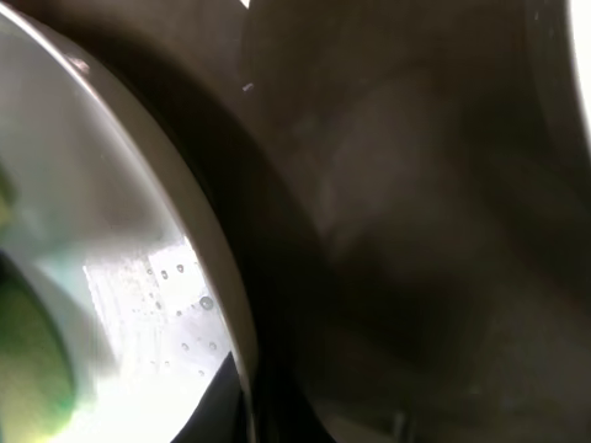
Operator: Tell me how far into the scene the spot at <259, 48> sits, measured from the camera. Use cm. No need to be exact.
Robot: 7
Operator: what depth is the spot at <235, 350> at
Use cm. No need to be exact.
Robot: 8
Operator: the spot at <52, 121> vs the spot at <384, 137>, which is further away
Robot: spot at <52, 121>
